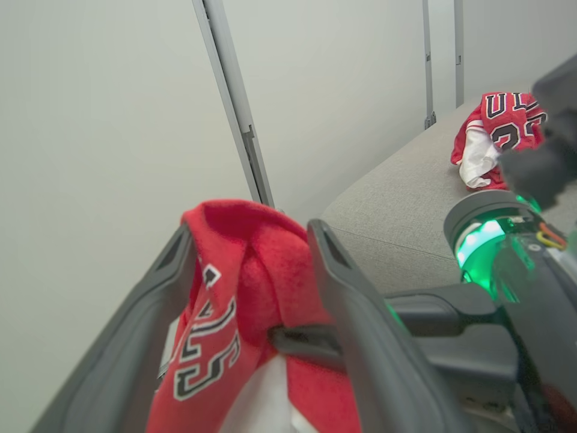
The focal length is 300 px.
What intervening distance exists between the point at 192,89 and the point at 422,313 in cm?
64.4

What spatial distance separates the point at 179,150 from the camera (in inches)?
24.24

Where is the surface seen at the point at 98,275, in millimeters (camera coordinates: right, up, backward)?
(-368, -116, -536)

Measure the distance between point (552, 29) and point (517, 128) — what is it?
977 millimetres

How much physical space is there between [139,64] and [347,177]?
0.78 meters

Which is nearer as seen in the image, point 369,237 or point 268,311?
point 268,311

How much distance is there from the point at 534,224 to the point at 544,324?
0.06 metres

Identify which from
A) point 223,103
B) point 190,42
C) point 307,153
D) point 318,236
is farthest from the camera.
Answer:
point 307,153

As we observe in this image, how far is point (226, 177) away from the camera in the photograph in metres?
0.72

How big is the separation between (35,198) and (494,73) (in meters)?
1.62

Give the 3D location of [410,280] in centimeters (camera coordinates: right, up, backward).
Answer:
(17.6, -9.2, -44.6)

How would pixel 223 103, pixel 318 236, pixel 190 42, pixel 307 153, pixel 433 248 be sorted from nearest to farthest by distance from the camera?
pixel 318 236
pixel 433 248
pixel 190 42
pixel 223 103
pixel 307 153

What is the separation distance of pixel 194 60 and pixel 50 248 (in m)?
0.47

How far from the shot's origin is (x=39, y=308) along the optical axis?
47.2 centimetres

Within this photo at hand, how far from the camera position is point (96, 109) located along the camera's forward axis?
19.09 inches

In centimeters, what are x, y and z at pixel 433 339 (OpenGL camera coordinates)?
(4.9, -4.2, -10.4)

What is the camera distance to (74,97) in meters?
0.46

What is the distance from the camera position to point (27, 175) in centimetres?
42.8

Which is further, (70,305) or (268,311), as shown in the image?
(70,305)

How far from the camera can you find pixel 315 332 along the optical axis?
0.11 m

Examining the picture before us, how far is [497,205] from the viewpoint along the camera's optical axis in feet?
0.49

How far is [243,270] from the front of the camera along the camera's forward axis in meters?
0.11
